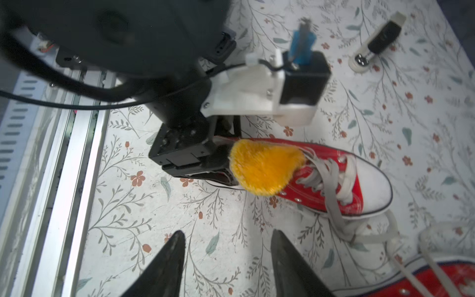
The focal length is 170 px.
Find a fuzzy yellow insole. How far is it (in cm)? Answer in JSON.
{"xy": [264, 167], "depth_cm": 13.7}
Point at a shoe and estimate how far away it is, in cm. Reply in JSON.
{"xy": [334, 185], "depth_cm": 18.3}
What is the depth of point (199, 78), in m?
0.126
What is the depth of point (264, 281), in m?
0.201
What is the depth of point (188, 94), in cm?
12.8
